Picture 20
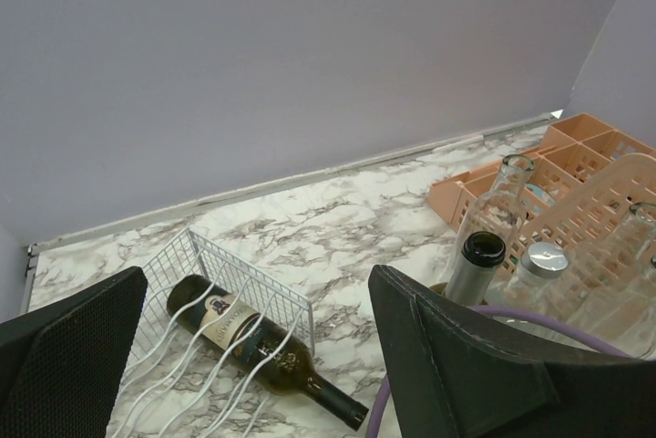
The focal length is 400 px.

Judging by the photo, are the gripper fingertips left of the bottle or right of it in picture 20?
Left.
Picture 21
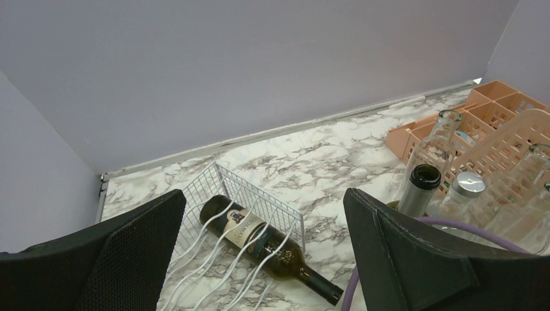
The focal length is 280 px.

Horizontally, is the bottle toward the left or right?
Right.
